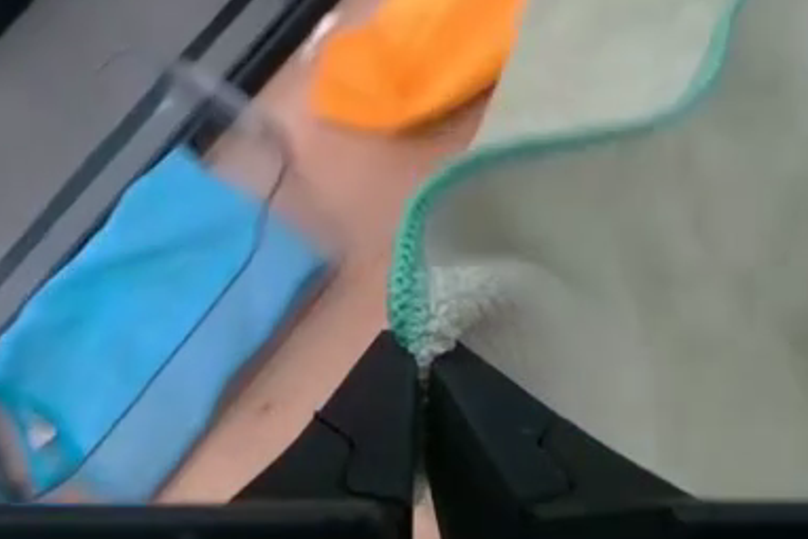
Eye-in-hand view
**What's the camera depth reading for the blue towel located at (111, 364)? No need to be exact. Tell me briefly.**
0.42 m or so.

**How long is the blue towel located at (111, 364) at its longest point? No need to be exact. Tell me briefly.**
About 0.21 m.

